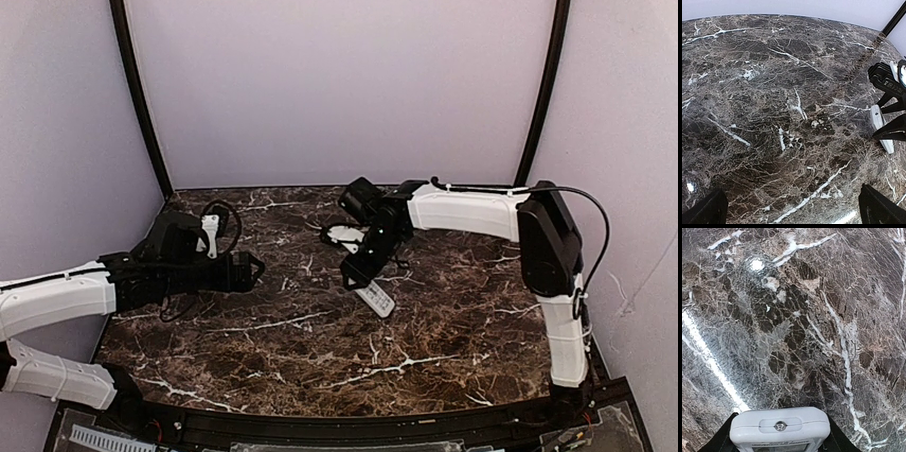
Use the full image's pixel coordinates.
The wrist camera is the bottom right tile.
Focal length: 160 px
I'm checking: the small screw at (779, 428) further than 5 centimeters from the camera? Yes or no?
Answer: Yes.
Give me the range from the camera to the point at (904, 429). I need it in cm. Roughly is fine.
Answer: 15 centimeters.
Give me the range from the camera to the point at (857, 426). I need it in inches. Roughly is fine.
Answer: 6 inches.
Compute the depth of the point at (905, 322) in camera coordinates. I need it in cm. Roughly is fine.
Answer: 14 centimeters.
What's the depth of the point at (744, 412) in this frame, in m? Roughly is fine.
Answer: 0.07 meters.
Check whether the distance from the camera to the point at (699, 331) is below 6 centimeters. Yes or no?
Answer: No.
